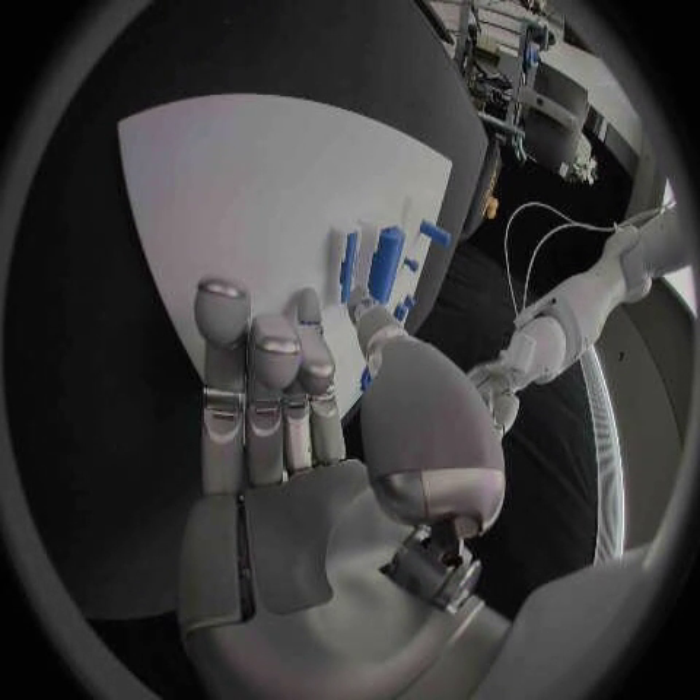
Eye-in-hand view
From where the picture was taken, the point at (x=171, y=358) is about 3 in away.
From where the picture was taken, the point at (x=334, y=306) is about 7 in away.
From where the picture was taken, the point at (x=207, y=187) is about 2 in away.
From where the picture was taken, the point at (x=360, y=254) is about 6 in away.
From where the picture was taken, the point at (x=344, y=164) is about 4 in away.
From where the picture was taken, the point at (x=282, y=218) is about 4 in away.
